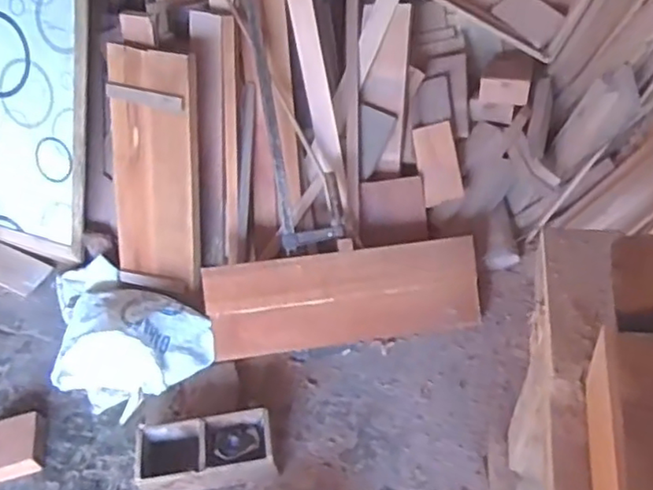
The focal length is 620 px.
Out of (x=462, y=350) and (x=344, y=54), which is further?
(x=344, y=54)

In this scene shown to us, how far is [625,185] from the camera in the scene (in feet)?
4.847

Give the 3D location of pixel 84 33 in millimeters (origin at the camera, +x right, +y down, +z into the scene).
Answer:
(-649, -568, 1668)

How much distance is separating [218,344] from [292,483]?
0.367m

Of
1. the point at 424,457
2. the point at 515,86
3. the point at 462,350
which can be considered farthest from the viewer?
the point at 515,86

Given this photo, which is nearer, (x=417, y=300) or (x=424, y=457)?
(x=424, y=457)

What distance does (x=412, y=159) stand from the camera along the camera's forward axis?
1.697 meters

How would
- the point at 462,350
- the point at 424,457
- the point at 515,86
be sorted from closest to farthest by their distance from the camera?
the point at 424,457
the point at 462,350
the point at 515,86

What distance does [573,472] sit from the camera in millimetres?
703

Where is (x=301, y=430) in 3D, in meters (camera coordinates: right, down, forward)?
(-0.059, 0.433, 1.450)

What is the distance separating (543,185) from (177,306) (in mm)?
992

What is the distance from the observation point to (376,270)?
1550 mm

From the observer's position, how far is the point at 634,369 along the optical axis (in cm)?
63.4

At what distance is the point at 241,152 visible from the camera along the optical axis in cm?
164.0

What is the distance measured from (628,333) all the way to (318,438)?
3.023 ft

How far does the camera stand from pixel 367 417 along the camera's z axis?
58.02 inches

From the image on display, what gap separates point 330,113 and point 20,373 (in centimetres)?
106.3

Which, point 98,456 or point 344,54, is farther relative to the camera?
point 344,54

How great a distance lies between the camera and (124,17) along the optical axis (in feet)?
4.846

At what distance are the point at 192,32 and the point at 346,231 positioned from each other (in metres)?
0.618

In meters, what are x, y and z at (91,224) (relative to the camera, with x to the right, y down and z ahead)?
(-0.709, -0.061, 1.877)

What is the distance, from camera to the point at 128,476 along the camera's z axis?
56.43 inches

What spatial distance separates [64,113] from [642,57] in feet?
5.041
